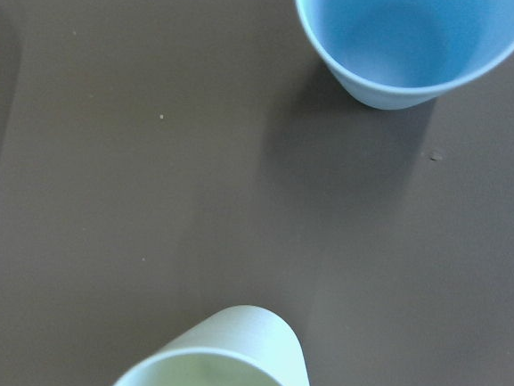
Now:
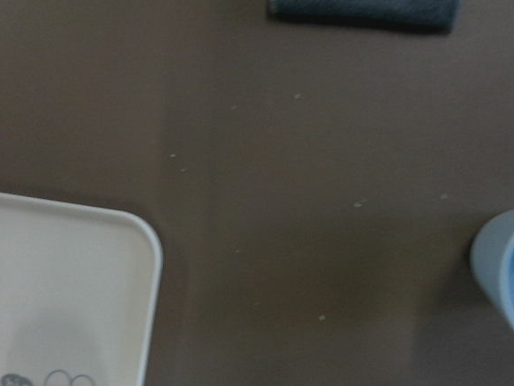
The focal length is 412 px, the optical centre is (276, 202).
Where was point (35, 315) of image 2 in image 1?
out of view
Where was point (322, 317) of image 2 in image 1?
[161, 116]
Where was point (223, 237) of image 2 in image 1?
[62, 15]
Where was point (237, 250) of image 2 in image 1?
[76, 31]
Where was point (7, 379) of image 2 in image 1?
out of view
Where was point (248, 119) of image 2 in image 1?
out of view
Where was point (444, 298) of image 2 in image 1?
[302, 97]
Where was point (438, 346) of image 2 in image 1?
[289, 155]
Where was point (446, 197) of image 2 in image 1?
out of view
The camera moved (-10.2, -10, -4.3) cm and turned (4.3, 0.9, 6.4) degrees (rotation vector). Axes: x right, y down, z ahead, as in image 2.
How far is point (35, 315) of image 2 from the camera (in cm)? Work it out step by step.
Match in image 1: out of view, so can't triangulate
Depth by eye ≈ 30.7 cm
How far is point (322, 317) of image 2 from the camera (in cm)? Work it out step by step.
Match in image 1: (161, 116)
Lens distortion: small
Corrected for the turn = (161, 116) rotated by (-4.3, -0.9, -6.4) degrees = (148, 161)
Shift in x = 148 - 322 = -174 px
Pixels from centre = 148 - 276 = -128 px
Depth = (focal length · move right - pixels from centre · move ahead) / shift = (412 · (-10.2) - (-128) · (-4.3)) / (-174) = (-4202.4 - 550.4) / (-174) = -4752.8 / (-174) = 27.3 cm
